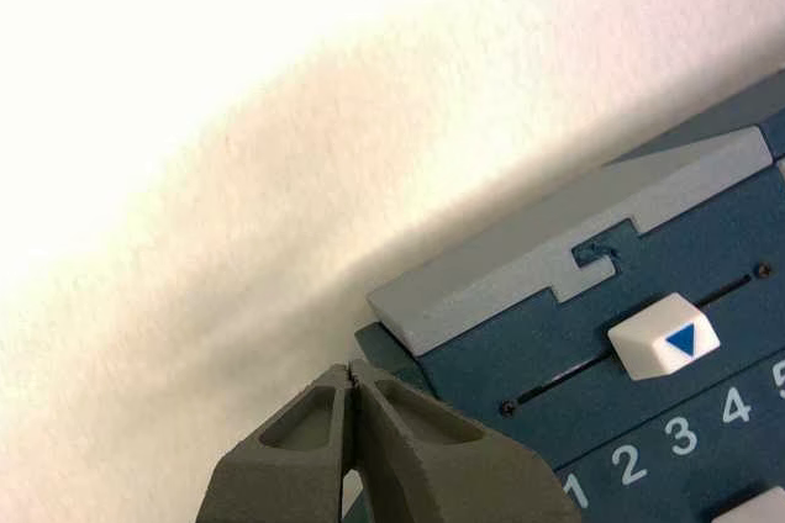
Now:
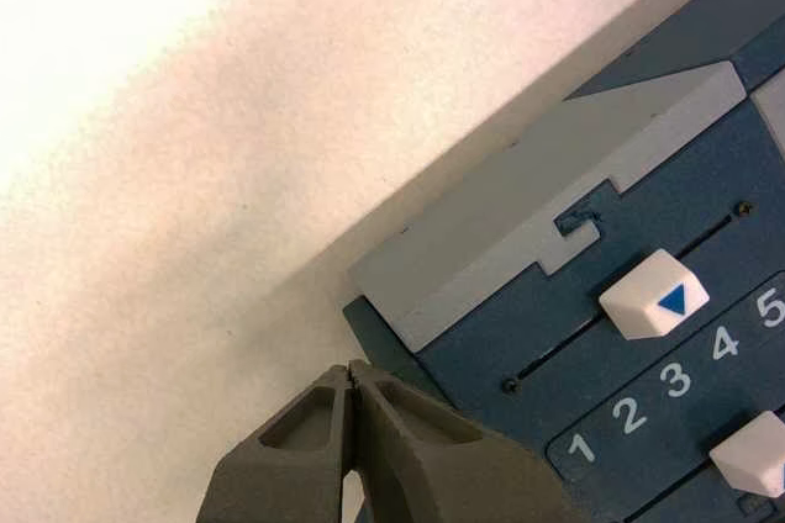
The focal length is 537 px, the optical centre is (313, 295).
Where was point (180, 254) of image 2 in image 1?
hidden
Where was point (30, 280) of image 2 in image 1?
[142, 470]
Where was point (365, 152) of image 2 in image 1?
hidden
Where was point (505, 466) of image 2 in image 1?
on the gripper
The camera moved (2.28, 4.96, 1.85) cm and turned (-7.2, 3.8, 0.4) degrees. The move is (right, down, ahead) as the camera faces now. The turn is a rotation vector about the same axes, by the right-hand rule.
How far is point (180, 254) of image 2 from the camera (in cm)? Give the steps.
Same point in image 1: hidden, so can't triangulate
Depth by eye ≈ 20.1 cm
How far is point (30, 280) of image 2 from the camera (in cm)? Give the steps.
Same point in image 1: (142, 470)
Lens distortion: small
Without the rotation = (142, 470) rotated by (7.2, -3.8, -0.4) degrees = (109, 402)
Parallax in y = 402 - 280 = 122 px
Pixels from centre = 402 - 295 = 107 px
Depth = (focal length × move down - pixels from centre × move ahead) / parallax = (537 × 4.96 - 107 × 1.85) / 122 = (2663.52 - 197.95) / 122 = 2465.57 / 122 = 20.2 cm
